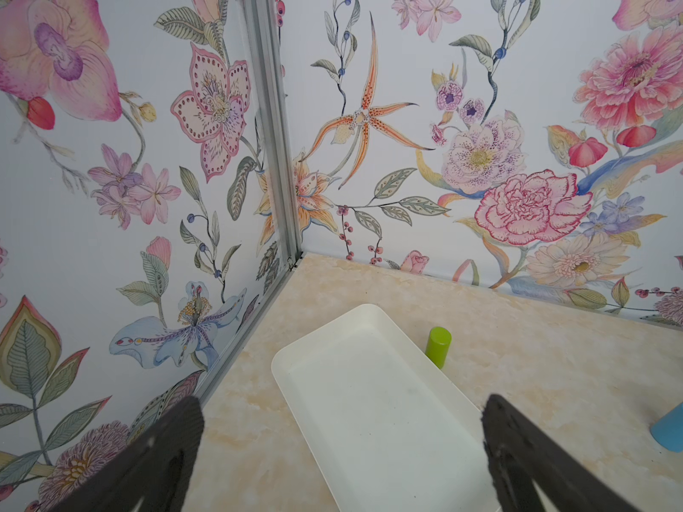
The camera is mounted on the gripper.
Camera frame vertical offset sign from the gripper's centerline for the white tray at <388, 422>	down
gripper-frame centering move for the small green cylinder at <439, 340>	right by 133 mm, down by 196 mm
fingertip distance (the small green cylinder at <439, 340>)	337 mm
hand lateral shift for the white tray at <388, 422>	right by 58 mm
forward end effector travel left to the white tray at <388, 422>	173 mm
